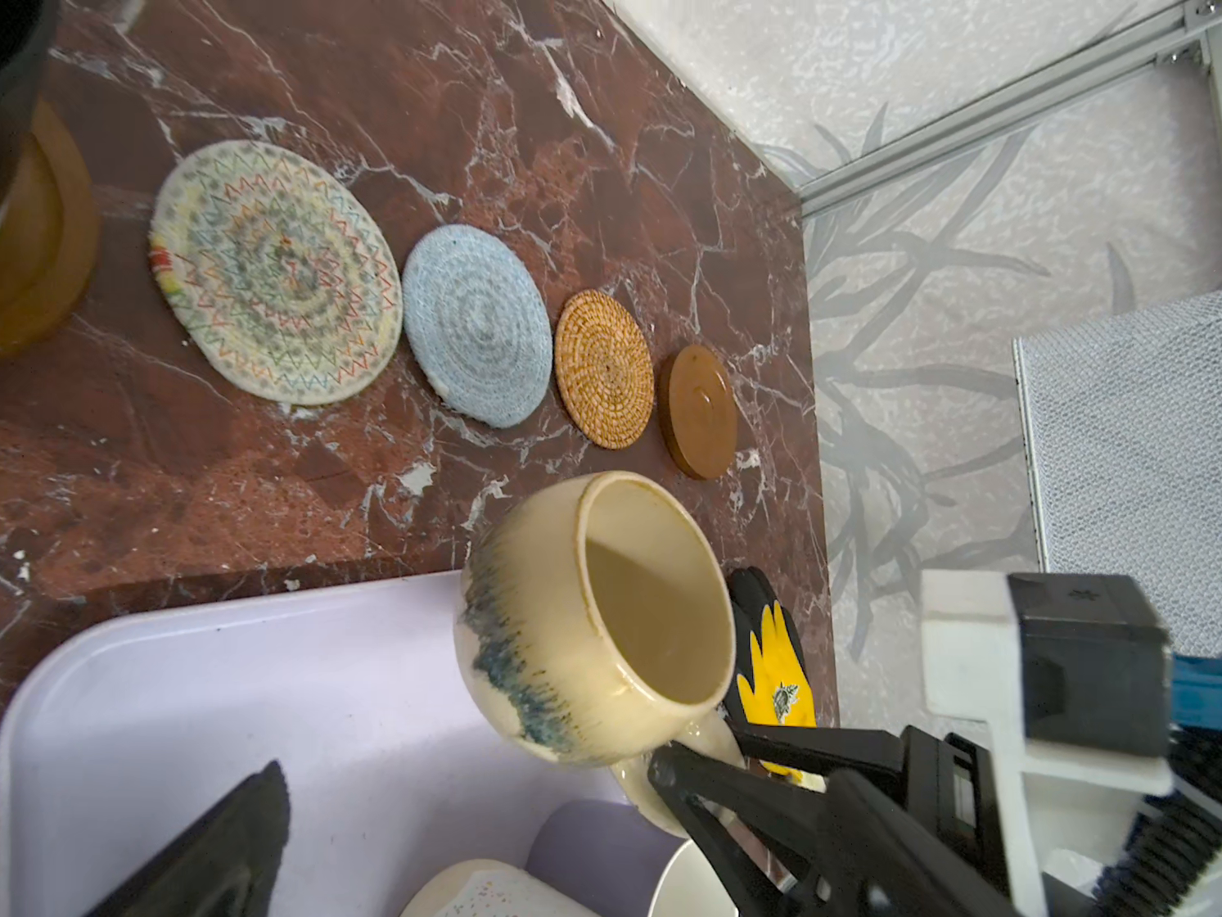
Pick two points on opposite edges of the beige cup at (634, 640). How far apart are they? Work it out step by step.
Actual size ≈ 10.2 cm
Opposite edges: (474, 551), (725, 691)
Apparent size = √((725 − 474)² + (691 − 551)²) = 287 px
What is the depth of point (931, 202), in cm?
67.2
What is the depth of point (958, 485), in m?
0.65
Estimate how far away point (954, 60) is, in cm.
57.1
